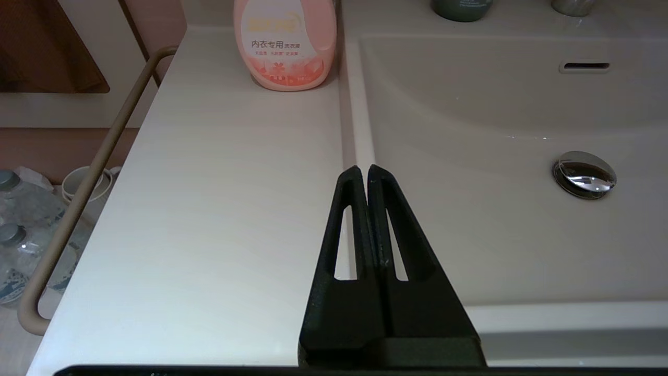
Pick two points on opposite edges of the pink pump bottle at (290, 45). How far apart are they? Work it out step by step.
Actual span ~ 11.5 cm
Endpoints: (237, 45), (335, 45)
Span in the image = 335 - 237 = 98 px
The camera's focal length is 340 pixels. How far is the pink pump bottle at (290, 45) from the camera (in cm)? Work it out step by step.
Depth = focal length * actual span / span in the image = 340 * 11.5 / 98 = 39.9 cm
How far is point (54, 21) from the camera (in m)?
0.50
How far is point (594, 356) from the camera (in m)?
0.25
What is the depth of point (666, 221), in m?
0.38
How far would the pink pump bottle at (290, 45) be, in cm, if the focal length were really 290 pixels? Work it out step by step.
Depth = focal length * actual span / span in the image = 290 * 11.5 / 98 = 34.0 cm
